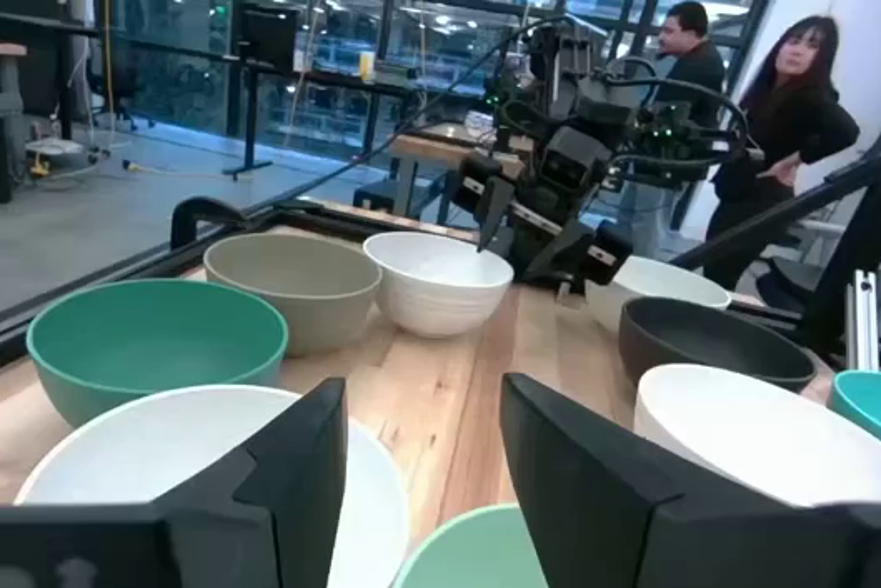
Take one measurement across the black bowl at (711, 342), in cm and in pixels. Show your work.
Physical size ≈ 15.4 cm
Edges: (619, 339), (800, 348)
Size in pixels = √((800 - 619)² + (348 - 339)²) = 181 px
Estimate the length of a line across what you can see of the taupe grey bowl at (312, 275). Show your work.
Physical size ≈ 14.2 cm
Edges: (206, 263), (365, 316)
Size in pixels = √((365 - 206)² + (316 - 263)²) = 168 px
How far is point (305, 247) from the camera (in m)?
0.53
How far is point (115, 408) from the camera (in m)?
0.25
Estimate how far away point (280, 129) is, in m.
4.04
